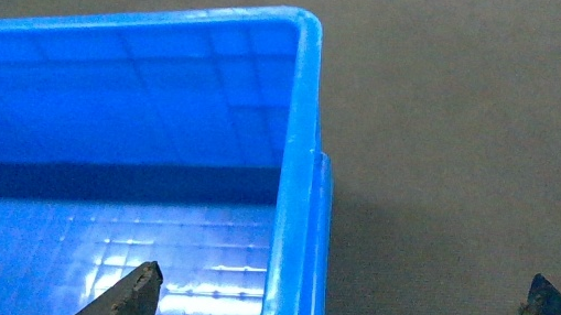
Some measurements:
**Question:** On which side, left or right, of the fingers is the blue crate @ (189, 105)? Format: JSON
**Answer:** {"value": "left"}

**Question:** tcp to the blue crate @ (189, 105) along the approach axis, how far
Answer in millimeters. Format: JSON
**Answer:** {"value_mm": 247}

